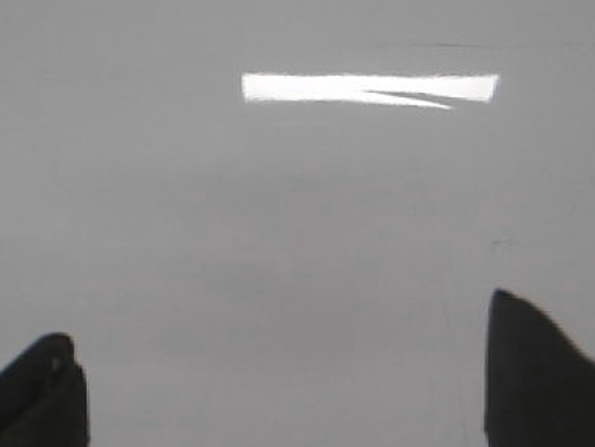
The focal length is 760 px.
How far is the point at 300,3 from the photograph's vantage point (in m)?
0.37

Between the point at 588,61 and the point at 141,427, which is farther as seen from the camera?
the point at 141,427

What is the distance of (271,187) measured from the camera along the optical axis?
386mm

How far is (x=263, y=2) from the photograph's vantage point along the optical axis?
37.4 cm

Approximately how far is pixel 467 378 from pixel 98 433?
0.19m

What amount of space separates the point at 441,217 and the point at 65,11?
216 millimetres

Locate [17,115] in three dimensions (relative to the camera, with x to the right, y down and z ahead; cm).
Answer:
(-14.4, -5.6, 38.6)

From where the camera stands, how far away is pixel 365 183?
0.38 meters

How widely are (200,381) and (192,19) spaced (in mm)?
186

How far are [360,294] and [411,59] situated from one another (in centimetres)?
12.1

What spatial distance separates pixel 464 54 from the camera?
374mm

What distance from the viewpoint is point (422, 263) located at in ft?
1.27

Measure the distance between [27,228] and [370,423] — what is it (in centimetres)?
20.3

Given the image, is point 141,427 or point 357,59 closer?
point 357,59

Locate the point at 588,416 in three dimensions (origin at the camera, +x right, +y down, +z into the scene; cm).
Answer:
(3.2, 2.1, 8.7)

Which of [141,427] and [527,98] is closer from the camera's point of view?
[527,98]

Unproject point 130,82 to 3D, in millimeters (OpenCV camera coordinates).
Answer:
(-85, -72, 382)

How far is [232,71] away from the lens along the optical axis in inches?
14.94

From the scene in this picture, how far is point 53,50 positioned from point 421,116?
18.9 centimetres

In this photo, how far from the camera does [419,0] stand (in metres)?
0.37

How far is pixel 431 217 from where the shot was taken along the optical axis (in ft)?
1.26
